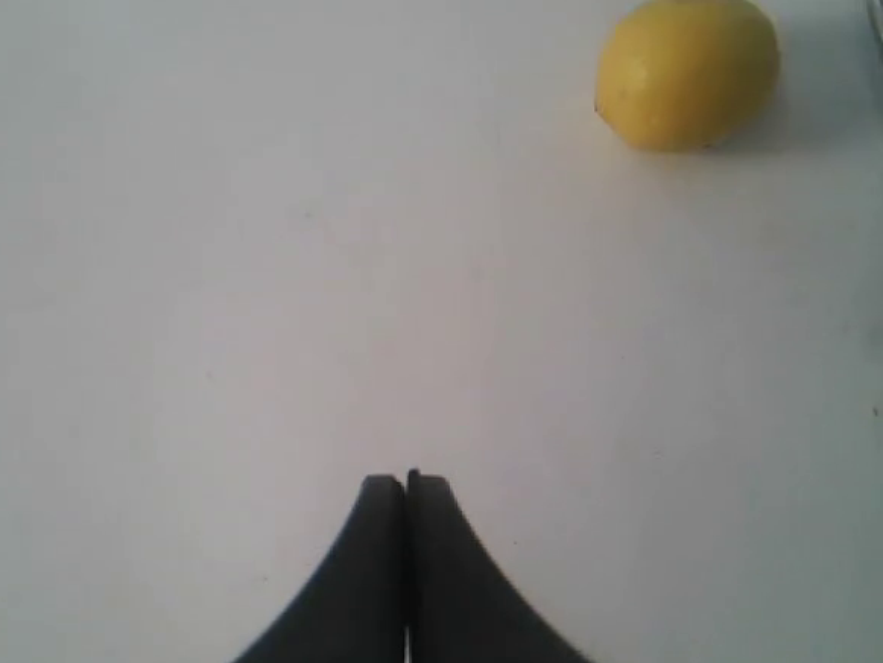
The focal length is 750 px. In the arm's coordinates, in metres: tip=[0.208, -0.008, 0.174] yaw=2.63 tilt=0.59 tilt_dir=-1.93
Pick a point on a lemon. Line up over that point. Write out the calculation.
Lemon: pixel (689, 67)
Spot straight below the gripper: (443, 514)
Error right in the picture ~ 0.087 m
Error up in the picture ~ 0.149 m
Picture right, in the arm's axes = (cos(yaw), sin(yaw)) = (cos(2.63), sin(2.63)) = (-0.872, 0.490)
Picture up, in the arm's axes = (-sin(yaw), cos(yaw)) = (-0.490, -0.872)
Move = error right * picture right + error up * picture up = 0.087 * (-0.872, 0.490) + 0.149 * (-0.490, -0.872) = (-0.149, -0.087) m
Goal = tip + move = (0.208, -0.008) + (-0.149, -0.087) = (0.059, -0.095) m
Distance to move = sqrt((-0.149)**2 + (-0.087)**2) = 0.173 m
Lined up before moving (within 0.02 m)? 0.173 >= 0.02, so no
